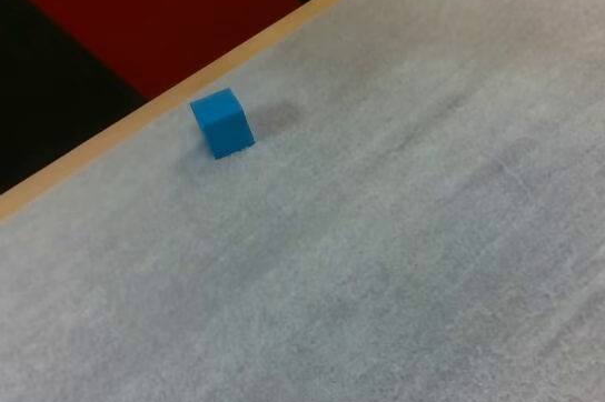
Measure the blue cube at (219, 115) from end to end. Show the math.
Real size ≈ 5.2 cm
Endpoints: (211, 95), (235, 151)
Apparent size = √((235 - 211)² + (151 - 95)²) = 61 px
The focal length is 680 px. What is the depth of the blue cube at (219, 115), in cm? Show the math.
Distance = focal length × real size / apparent size = 680 × 5.2 / 61 = 58.0 cm
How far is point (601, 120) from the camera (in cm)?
57.0
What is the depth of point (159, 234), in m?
0.554
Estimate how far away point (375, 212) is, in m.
0.536
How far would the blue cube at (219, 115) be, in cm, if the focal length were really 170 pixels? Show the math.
Distance = focal length × real size / apparent size = 170 × 5.2 / 61 = 14.5 cm
